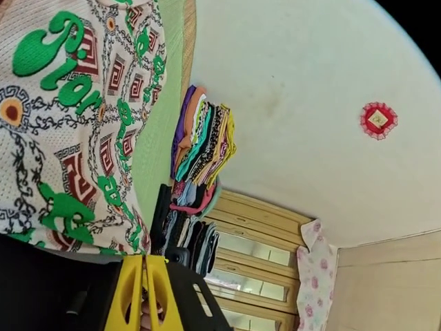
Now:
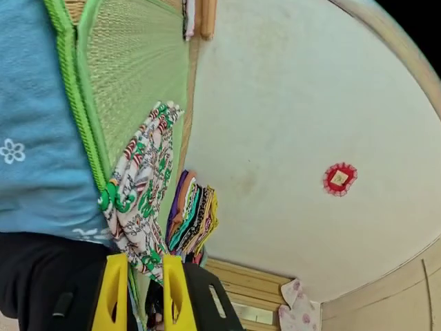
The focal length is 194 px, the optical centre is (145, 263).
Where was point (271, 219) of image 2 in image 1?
[297, 149]
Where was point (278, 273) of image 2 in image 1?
[299, 211]
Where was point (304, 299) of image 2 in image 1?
[324, 242]
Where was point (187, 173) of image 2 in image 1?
[194, 88]
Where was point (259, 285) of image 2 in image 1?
[278, 222]
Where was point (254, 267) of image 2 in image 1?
[272, 201]
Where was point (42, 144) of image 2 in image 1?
out of view
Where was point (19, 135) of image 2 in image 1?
out of view
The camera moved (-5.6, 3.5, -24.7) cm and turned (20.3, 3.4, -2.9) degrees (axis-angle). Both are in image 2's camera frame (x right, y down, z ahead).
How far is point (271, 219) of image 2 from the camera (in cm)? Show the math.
In image 1: (297, 149)
Lens distortion: too large to triangulate
Depth by eye ~ 193.4 cm
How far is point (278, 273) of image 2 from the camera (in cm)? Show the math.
In image 1: (299, 211)
Lens distortion: too large to triangulate
Depth by eye ~ 279.4 cm
